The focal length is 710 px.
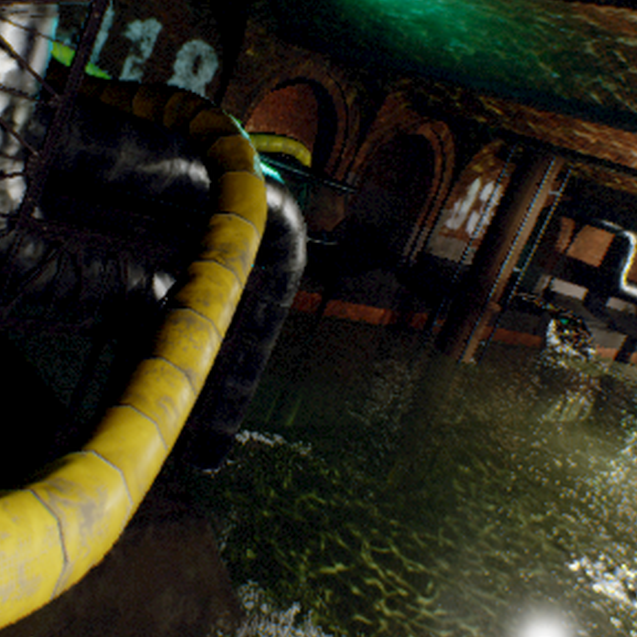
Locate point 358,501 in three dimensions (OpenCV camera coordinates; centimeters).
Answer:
(84, 433, 1828)

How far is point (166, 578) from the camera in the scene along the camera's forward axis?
373cm

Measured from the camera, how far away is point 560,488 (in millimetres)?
26847

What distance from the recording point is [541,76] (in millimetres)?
9983

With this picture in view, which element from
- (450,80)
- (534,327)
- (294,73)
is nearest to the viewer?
(450,80)

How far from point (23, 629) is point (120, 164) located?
11.1 ft

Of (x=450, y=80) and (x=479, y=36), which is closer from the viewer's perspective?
(x=479, y=36)

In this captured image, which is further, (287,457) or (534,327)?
(534,327)

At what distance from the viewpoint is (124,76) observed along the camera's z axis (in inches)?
518

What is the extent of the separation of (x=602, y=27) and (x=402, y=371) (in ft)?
48.6

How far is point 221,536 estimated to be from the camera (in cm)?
1425

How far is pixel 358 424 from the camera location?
68.5ft

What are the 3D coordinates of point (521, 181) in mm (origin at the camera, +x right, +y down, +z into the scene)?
(4986, -3532, 18134)

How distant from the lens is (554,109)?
10586mm

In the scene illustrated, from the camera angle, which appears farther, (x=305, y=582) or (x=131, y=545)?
(x=305, y=582)

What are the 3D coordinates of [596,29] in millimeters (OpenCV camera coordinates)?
(3004, -3197, 7794)

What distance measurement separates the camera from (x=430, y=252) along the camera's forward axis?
2390 cm

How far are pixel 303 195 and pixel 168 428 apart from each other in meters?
8.97

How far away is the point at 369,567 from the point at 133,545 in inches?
526

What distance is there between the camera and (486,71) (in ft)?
35.3

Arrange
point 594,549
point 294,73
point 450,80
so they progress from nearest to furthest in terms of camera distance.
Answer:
1. point 450,80
2. point 294,73
3. point 594,549

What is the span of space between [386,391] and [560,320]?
424 inches

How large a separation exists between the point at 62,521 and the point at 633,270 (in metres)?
39.0
